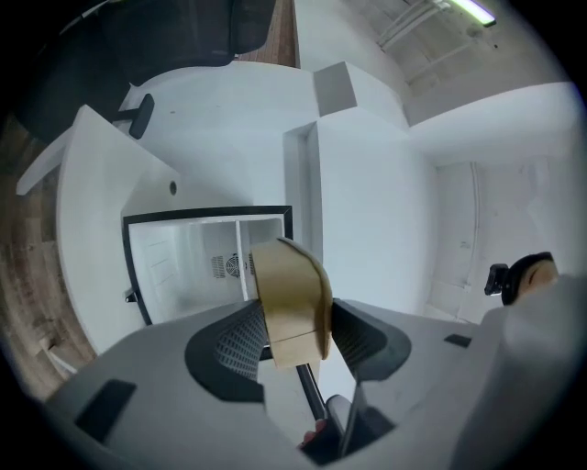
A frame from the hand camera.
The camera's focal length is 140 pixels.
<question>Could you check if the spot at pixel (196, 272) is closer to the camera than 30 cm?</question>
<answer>no</answer>
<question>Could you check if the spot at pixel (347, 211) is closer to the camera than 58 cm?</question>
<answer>no</answer>
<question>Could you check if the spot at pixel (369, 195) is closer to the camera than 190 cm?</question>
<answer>yes</answer>
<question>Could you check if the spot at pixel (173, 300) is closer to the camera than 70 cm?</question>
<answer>yes</answer>
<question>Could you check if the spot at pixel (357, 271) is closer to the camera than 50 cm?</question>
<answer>no</answer>
